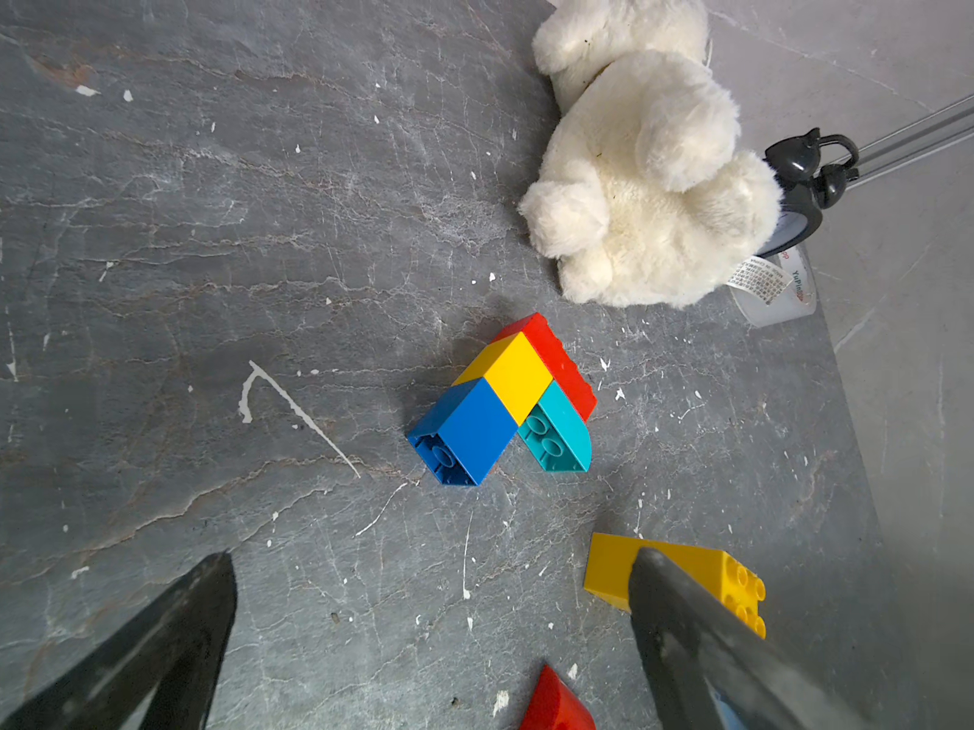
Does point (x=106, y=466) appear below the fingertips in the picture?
no
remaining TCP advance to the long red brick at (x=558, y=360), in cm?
14.5 centimeters
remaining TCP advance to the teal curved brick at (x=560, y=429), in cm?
11.8 centimeters
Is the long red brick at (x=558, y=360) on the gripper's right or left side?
right
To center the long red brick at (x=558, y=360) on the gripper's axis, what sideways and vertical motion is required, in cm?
7.3 centimeters to the right / 2.4 centimeters down
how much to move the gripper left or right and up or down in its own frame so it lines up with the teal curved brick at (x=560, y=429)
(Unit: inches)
2.8 inches to the right / 2.0 inches down
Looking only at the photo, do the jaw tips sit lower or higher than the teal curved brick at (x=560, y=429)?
lower
